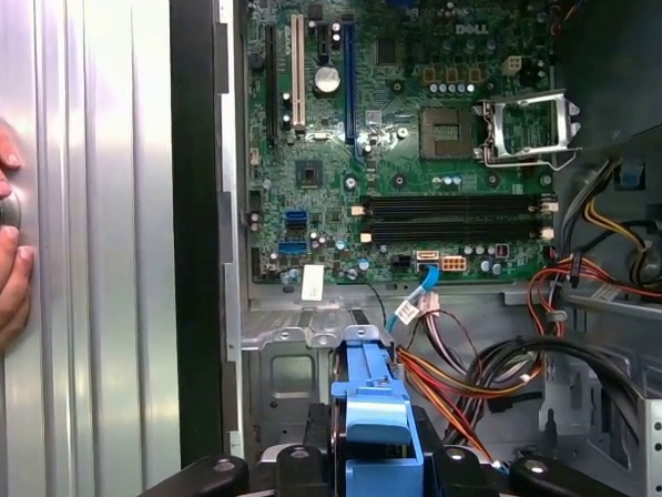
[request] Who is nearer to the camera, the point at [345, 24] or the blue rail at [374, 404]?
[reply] The closer one is the blue rail at [374, 404].
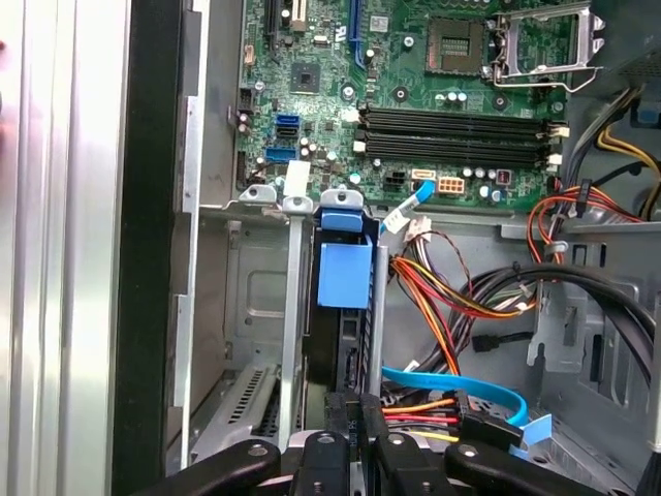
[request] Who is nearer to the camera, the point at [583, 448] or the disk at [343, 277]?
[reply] The closer one is the disk at [343, 277].
